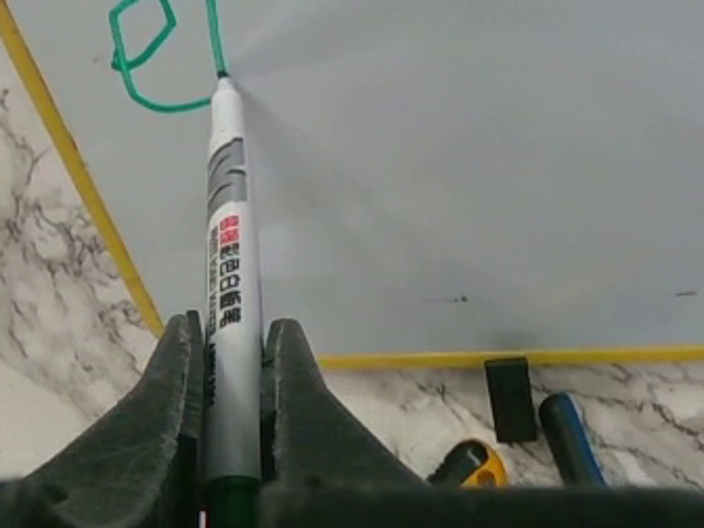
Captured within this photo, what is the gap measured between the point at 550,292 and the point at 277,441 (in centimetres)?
17.0

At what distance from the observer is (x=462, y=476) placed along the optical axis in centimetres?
26.3

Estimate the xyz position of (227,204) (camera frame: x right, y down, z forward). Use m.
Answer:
(-0.026, -0.012, 0.166)

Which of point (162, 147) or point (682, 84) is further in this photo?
point (162, 147)

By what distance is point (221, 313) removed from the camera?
0.461 feet

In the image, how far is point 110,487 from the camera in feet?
0.25

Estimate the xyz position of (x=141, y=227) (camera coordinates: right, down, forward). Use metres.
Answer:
(-0.066, -0.012, 0.253)

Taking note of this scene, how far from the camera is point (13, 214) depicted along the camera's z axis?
0.37 metres

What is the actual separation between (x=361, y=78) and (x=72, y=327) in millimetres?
192

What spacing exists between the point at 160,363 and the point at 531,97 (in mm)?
128

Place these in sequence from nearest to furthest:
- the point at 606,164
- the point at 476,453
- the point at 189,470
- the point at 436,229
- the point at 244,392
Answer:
1. the point at 189,470
2. the point at 244,392
3. the point at 606,164
4. the point at 436,229
5. the point at 476,453

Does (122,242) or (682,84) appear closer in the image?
(682,84)

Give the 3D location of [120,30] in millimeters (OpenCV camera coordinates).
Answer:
(-60, -61, 208)

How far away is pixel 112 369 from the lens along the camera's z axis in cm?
32.7

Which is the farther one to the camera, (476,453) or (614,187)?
(476,453)

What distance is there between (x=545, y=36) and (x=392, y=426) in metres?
0.15

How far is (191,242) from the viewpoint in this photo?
255mm

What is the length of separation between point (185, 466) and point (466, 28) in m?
0.14

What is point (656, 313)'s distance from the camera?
250 mm

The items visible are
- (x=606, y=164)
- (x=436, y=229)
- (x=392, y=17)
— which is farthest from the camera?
(x=436, y=229)

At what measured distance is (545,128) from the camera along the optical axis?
21.3cm

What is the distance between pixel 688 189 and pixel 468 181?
0.185ft

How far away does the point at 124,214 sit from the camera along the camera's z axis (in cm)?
25.1
